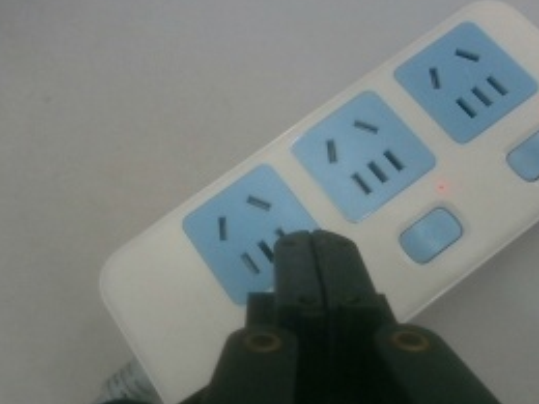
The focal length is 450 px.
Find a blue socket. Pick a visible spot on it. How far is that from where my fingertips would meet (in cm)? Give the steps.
Where the fingertips would meet: at (306, 262), depth ≈ 11.2 cm
Blue socket: at (247, 237), depth ≈ 13.7 cm
Forward = object depth - fingertip depth = 13.7 - 11.2 = 2.5 cm
Right of the fingertips ≈ -1.6 cm
Down from the fingertips ≈ -0.6 cm
Total distance = sqrt(forward^2 + right^2 + down^2) = sqrt(2.5^2 + (-1.6)^2 + (-0.6)^2) = 3.0 cm
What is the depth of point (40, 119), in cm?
19.1
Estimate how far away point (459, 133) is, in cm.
14.0
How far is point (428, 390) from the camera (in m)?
0.059
